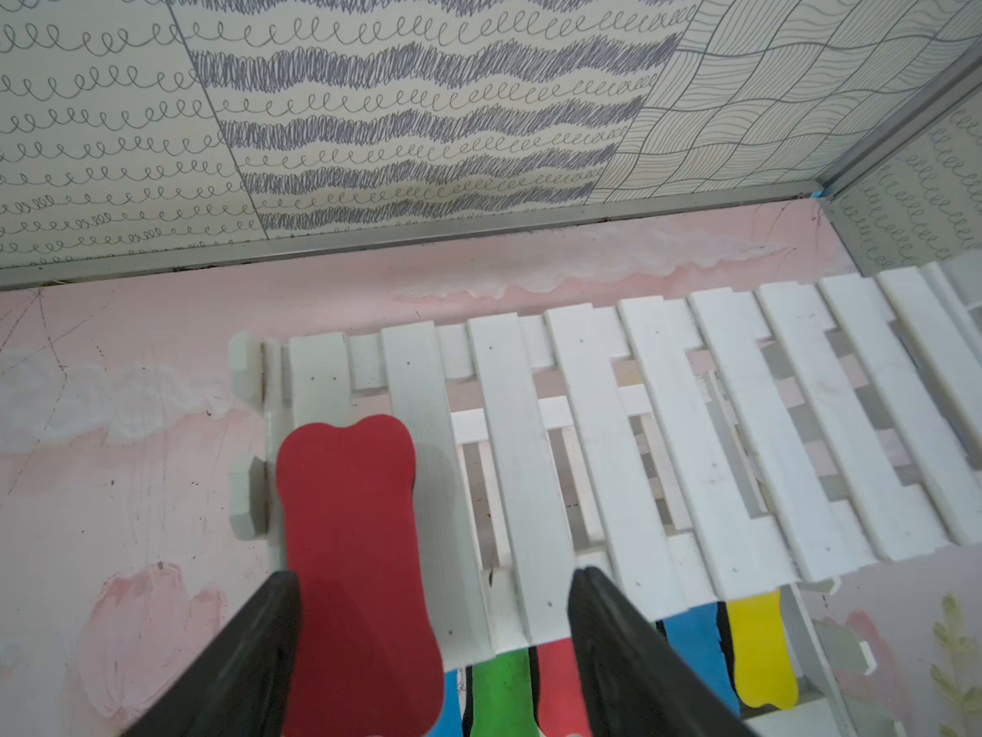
The lateral shift required before the jaws line up with the red-topped bone-shaped whiteboard eraser at (351,542) is 2 centimeters left.
Along the tool axis, the red-topped bone-shaped whiteboard eraser at (351,542) sits beyond the tool tip by 1 centimeter.
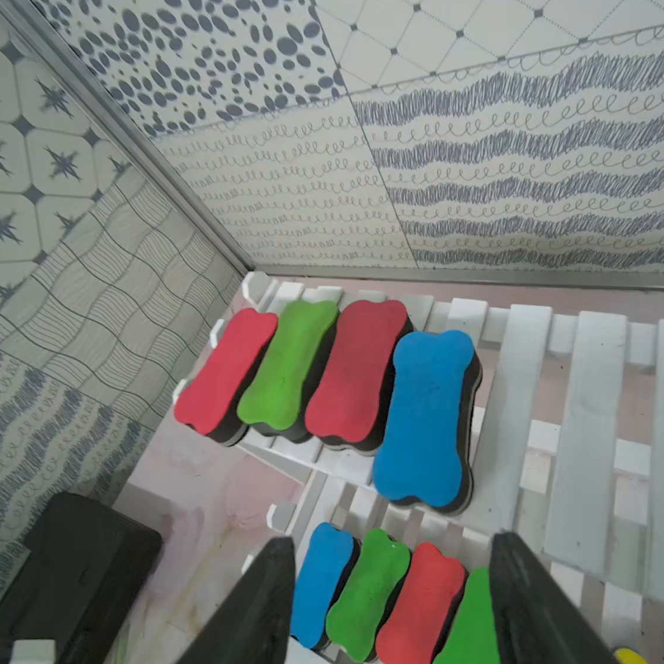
Along the tool axis, the blue eraser at (425,420) sits beyond the tool tip by 7 centimeters.
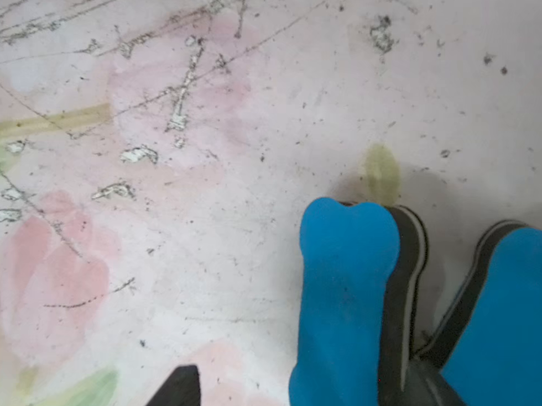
Along the tool axis, the blue whiteboard eraser at (341,337) sits beyond the tool tip by 2 centimeters.
